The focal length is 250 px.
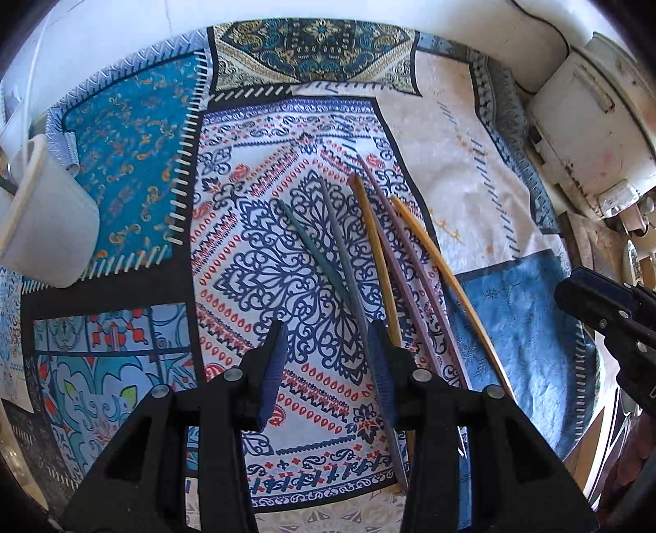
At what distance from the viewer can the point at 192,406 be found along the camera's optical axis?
0.062 metres

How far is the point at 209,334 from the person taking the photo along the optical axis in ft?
0.441

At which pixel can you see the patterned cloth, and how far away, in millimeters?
(123,172), 153 millimeters

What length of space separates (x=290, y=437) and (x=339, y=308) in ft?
0.286

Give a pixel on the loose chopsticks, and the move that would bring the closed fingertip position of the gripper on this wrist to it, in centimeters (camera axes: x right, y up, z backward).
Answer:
(376, 250), offset (3.1, 4.4, -2.8)

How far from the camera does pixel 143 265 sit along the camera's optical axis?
138 millimetres

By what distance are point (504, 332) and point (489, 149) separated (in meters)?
0.213

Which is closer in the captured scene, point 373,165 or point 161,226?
point 161,226

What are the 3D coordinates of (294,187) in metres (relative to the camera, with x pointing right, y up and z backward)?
(-0.024, 0.055, -0.173)

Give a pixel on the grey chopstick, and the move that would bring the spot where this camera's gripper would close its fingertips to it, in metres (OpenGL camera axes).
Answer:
(346, 263), offset (0.012, 0.035, -0.030)

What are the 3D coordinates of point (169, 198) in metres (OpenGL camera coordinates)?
(-0.117, 0.048, -0.154)

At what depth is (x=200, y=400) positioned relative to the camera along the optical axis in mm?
64

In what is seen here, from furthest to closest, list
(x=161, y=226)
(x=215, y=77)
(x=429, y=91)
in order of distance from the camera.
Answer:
1. (x=429, y=91)
2. (x=215, y=77)
3. (x=161, y=226)

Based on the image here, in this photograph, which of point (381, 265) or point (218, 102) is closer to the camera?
point (381, 265)

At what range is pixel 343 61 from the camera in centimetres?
22.6

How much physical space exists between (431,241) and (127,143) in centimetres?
28.3

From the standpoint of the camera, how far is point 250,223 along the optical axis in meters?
0.160

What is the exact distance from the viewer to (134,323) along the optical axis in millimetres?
125

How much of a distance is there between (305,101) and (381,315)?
197 millimetres

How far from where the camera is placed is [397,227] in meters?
0.168
